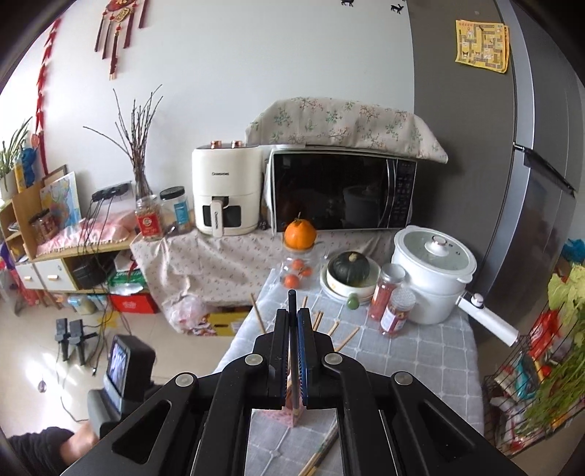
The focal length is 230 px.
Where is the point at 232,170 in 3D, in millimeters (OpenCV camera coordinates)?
(-183, -259, 615)

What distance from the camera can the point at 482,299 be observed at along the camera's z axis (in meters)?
0.400

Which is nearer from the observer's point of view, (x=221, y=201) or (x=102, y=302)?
(x=221, y=201)

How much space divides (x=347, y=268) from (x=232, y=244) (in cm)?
38.3

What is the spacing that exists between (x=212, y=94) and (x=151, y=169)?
414mm

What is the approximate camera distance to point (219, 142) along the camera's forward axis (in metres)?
0.626

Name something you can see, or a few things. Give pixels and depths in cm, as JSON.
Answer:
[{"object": "white pot", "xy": [433, 274], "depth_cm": 42.1}]

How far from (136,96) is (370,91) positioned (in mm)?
996

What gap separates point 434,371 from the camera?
390 millimetres

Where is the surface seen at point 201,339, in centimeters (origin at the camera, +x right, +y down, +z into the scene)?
(-38.5, 33.8, 84.2)

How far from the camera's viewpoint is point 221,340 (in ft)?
2.773

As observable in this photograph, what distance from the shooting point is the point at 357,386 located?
6.0 cm

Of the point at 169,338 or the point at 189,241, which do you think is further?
the point at 169,338

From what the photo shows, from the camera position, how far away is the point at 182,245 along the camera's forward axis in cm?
70.0

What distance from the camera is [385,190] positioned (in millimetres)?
633

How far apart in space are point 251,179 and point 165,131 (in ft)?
1.601

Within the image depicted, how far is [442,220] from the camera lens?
2.344 feet

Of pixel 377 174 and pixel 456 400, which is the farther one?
pixel 377 174
